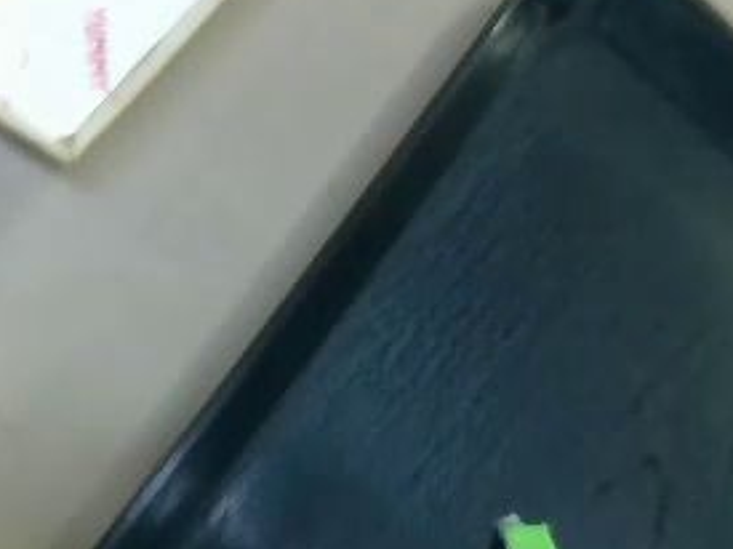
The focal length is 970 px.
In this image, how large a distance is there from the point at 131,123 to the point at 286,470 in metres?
0.106

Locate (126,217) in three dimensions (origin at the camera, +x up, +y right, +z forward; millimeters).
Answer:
(16, -66, 261)

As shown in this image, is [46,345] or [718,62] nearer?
[46,345]

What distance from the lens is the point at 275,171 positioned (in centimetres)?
27.6

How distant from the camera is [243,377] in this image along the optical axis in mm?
239

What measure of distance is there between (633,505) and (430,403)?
7.6 centimetres

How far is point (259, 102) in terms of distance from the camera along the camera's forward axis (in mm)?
277

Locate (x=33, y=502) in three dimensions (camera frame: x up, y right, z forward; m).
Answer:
(-0.062, -0.088, 0.245)

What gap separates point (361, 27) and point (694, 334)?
5.67 inches

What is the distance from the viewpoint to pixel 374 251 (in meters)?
0.272

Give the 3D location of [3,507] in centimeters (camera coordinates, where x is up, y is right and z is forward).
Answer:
(-6.3, -9.6, 24.2)

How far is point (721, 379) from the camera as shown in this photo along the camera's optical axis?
307 millimetres

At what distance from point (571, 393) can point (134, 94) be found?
0.509 feet

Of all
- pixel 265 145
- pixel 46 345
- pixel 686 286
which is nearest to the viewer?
pixel 46 345

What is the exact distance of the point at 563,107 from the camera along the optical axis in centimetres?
30.1

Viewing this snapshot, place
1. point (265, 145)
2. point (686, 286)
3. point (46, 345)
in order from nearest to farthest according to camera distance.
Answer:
point (46, 345), point (265, 145), point (686, 286)

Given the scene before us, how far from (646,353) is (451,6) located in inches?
4.90

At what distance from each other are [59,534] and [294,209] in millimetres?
112

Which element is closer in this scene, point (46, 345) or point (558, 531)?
point (46, 345)

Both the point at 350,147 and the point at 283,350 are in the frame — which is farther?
the point at 350,147

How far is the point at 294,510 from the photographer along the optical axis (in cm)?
25.9

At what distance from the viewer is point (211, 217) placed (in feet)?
0.881

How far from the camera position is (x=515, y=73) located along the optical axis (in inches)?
11.66
